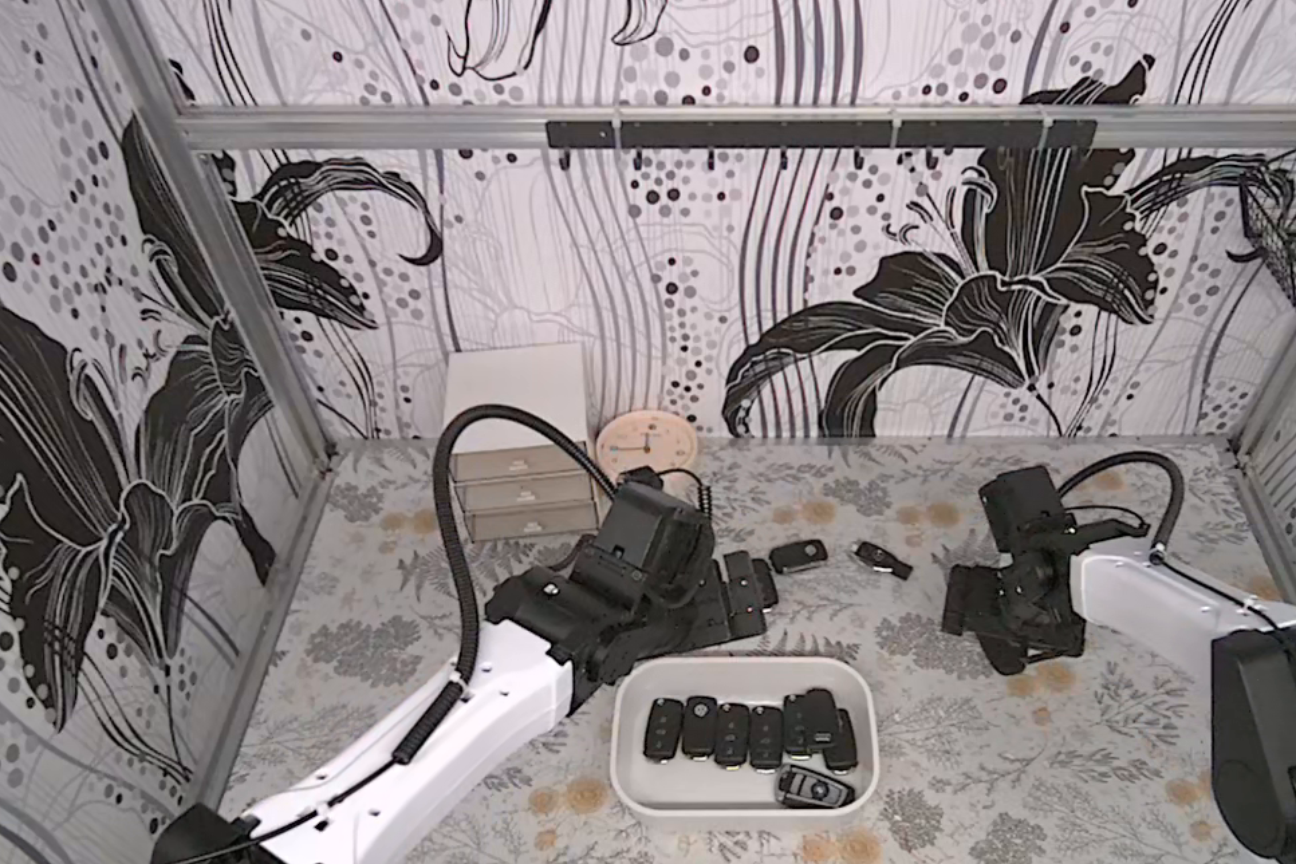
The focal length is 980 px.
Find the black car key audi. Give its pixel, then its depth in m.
(811, 715), 0.967 m
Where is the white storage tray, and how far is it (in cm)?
(686, 785), 94.3 cm
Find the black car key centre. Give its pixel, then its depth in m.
(765, 729), 0.960 m
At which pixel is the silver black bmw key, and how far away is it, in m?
(798, 785), 0.927 m
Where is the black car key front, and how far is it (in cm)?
(731, 722), 96.8 cm
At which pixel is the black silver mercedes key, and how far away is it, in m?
(874, 555), 1.107 m
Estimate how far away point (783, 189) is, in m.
1.014
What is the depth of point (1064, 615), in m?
0.746
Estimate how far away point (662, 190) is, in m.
1.013
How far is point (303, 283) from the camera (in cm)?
108.5
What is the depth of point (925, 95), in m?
0.938
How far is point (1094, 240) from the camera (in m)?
1.070
